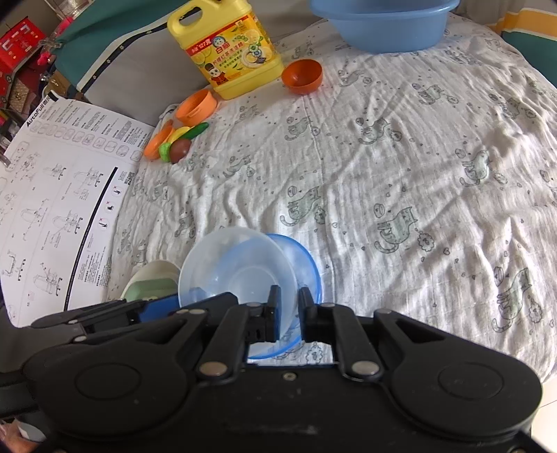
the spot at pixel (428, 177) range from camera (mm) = 222
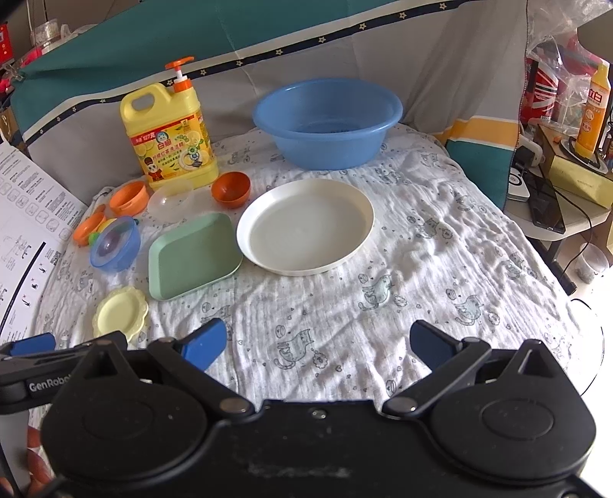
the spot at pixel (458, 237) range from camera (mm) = 343
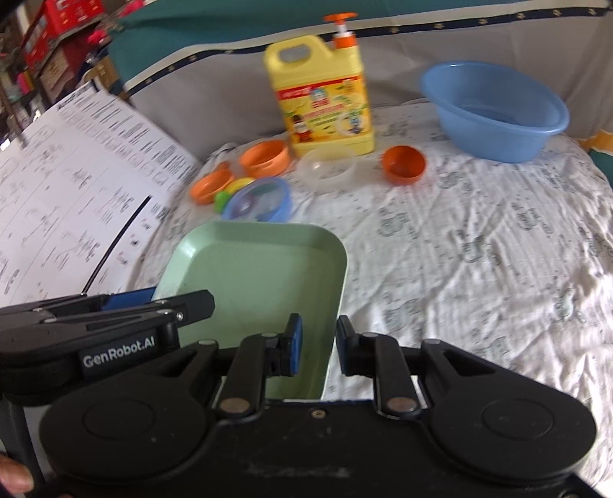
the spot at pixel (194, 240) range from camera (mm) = 203
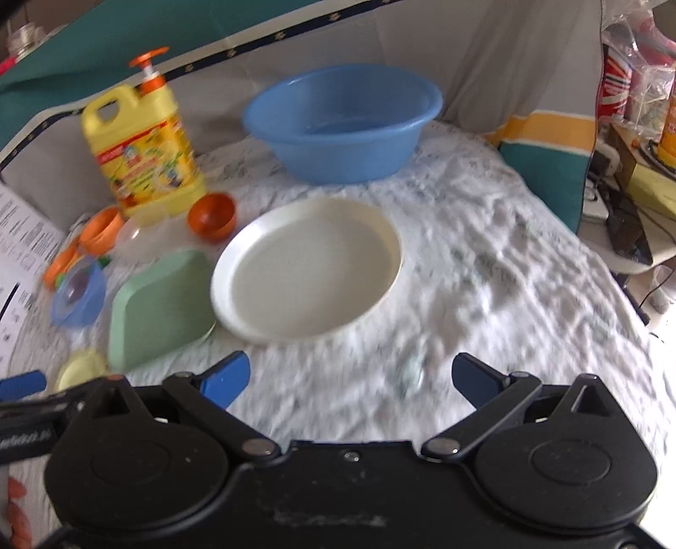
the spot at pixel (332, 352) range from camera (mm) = 246
